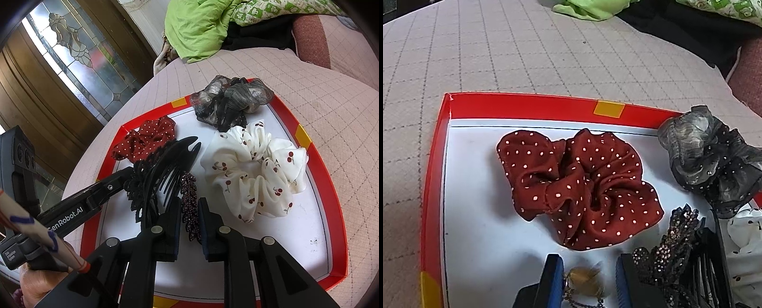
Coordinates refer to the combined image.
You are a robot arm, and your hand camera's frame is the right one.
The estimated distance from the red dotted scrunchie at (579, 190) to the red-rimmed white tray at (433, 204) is 2.9 in.
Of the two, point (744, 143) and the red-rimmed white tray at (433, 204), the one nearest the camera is the red-rimmed white tray at (433, 204).
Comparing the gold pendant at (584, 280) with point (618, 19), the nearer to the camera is the gold pendant at (584, 280).
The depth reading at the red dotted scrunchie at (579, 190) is 5.0 in.
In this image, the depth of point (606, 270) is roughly 5.5 in.
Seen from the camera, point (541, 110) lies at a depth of 8.1 in.
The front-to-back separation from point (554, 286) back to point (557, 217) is 1.7 in.
